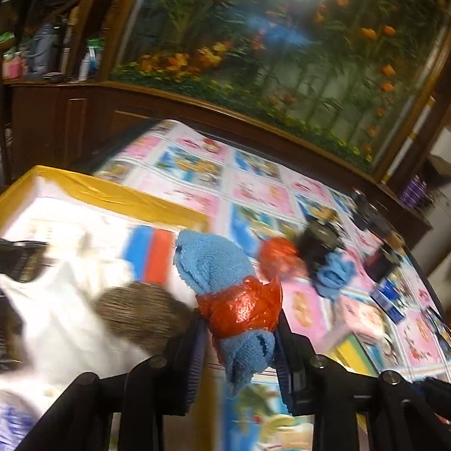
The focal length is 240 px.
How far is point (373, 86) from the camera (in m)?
1.08
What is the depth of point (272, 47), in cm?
97.2
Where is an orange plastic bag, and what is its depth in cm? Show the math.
Location: (251, 305)
Edge pixels: (201, 312), (281, 300)
Size in the image = √((281 − 201)² + (312 − 300)²) = 81 px
Physical size ≈ 3.6 cm
Distance from the camera = focal length × physical size / size in the image = 240 × 3.6 / 81 = 10.7 cm
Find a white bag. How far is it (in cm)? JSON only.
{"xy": [52, 299], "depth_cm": 13.5}
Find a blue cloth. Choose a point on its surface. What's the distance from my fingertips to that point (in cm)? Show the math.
Where the fingertips would meet: pixel (238, 314), depth ≈ 13.1 cm
Blue cloth: pixel (209, 261), depth ≈ 11.2 cm
Forward = object depth − fingertip depth = 11.2 − 13.1 = -1.9 cm
Right of the fingertips ≈ -1.3 cm
Down from the fingertips ≈ -3.0 cm
Straight-line distance = √(forward² + right² + down²) = √((-1.9)² + (-1.3)² + (-3.0)²) = 3.8 cm
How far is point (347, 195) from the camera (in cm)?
76.6
